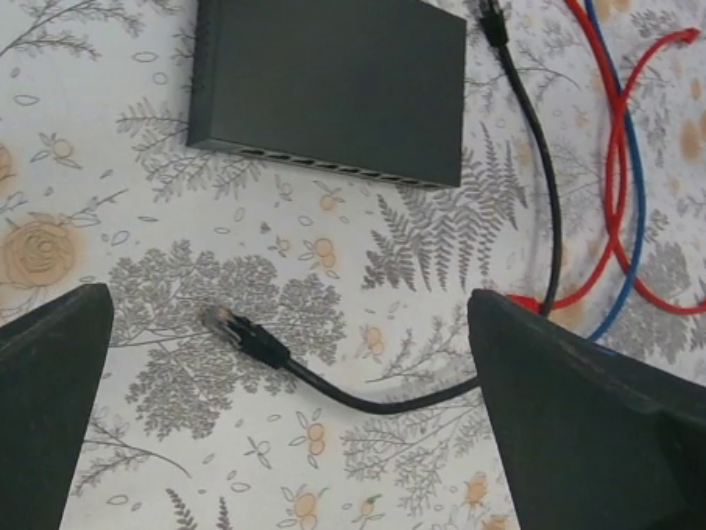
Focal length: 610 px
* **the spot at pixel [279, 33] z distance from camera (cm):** 28
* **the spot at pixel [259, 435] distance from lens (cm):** 30
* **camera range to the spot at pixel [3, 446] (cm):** 9
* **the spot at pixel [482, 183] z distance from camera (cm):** 40
